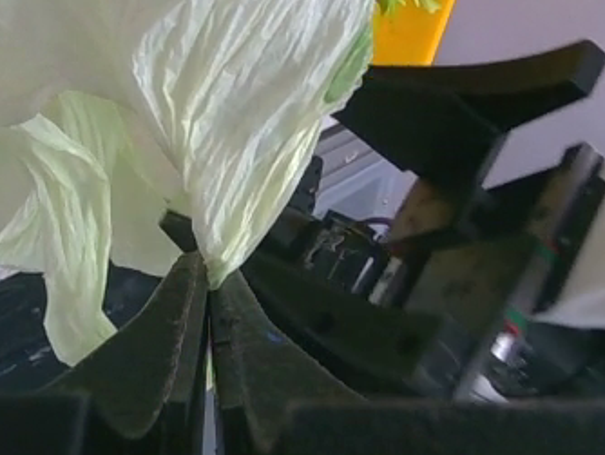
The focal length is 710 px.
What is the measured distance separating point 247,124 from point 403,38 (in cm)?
54.2

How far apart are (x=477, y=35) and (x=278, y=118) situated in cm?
67.3

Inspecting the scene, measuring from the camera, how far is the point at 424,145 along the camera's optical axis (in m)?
0.294

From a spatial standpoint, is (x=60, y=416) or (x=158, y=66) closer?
(x=60, y=416)

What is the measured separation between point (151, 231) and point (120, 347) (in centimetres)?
17.1

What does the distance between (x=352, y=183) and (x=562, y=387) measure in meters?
0.566

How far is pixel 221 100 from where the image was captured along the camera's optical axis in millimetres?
130

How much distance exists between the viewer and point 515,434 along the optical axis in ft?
0.113

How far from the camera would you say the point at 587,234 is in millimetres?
211

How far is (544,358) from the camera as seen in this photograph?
232mm

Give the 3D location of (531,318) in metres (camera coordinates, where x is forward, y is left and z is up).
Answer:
(0.209, -0.063, -0.025)

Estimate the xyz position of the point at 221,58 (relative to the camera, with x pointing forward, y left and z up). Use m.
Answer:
(0.129, 0.015, 0.031)

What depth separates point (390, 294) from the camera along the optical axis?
0.275 m

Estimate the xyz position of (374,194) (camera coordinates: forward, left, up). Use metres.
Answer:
(0.859, -0.083, 0.040)

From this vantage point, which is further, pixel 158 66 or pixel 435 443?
pixel 158 66

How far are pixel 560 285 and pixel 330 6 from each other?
0.114 metres

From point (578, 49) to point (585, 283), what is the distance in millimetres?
84

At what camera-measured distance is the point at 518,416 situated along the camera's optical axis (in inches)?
1.39

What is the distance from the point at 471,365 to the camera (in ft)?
0.632

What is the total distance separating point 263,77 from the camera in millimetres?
132
